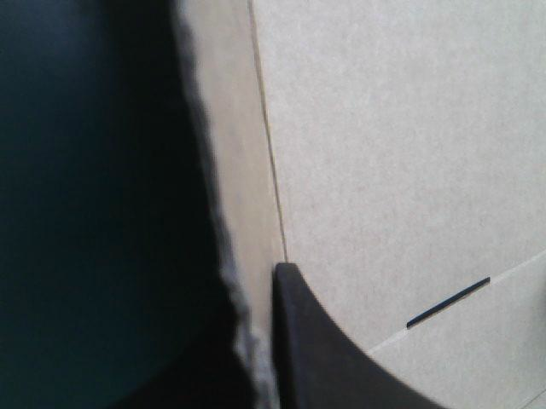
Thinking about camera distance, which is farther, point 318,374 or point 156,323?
point 156,323

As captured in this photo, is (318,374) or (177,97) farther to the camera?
(177,97)

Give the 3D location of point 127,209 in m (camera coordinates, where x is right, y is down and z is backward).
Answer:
(-0.052, 0.009, -0.154)

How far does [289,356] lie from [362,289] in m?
0.14

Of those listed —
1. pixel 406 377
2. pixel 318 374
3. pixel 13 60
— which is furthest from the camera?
pixel 406 377

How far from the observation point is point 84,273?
0.506 feet

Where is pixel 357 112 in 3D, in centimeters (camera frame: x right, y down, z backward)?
(3.8, -3.1, -18.2)

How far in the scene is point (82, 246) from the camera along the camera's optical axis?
5.98 inches

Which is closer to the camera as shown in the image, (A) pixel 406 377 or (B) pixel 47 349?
(B) pixel 47 349

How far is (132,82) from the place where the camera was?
0.473 ft

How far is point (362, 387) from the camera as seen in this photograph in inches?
2.49

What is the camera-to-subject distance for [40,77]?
0.441 feet

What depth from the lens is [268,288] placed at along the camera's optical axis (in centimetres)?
10.4

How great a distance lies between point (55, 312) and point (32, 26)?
9.8 cm

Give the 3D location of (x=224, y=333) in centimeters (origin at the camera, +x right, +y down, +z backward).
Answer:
(-0.9, 2.9, -8.0)

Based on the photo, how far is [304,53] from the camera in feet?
0.55

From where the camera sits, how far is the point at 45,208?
145 millimetres

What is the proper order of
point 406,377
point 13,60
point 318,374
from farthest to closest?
point 406,377
point 13,60
point 318,374

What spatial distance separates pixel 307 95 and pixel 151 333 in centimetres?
11.5

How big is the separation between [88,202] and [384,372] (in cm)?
11.7

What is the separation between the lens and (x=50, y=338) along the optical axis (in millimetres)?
156

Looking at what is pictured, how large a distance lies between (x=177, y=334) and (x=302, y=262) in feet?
0.20

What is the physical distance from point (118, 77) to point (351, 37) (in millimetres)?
92
